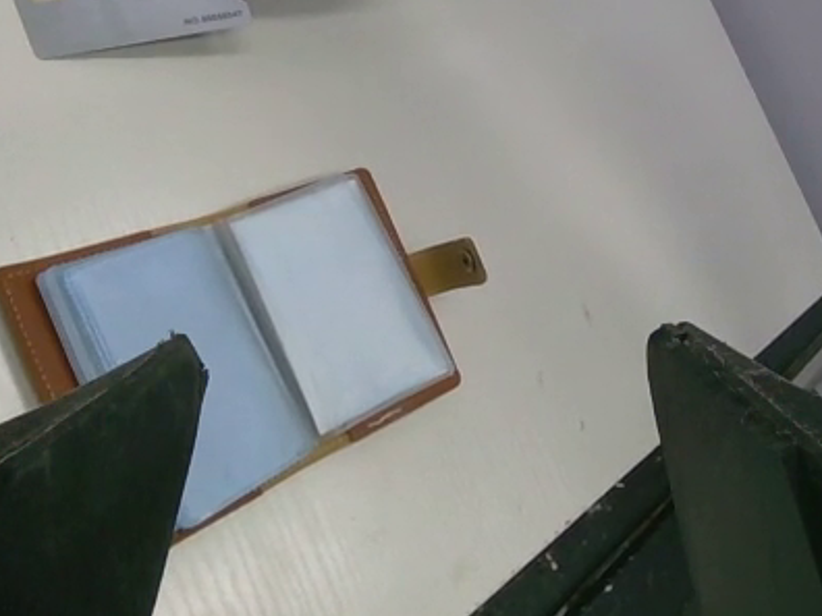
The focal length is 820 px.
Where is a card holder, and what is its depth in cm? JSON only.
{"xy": [295, 291], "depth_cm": 31.6}
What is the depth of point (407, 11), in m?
0.448
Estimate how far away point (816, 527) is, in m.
0.081
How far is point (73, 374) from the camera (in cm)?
25.9
